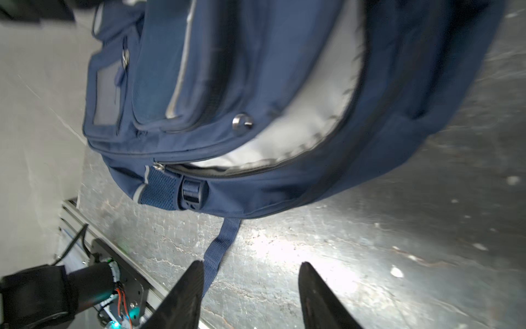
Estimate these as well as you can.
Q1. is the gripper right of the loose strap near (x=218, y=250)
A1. yes

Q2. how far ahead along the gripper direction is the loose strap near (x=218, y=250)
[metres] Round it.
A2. ~0.10 metres

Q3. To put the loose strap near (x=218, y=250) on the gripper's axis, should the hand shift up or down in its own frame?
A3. down

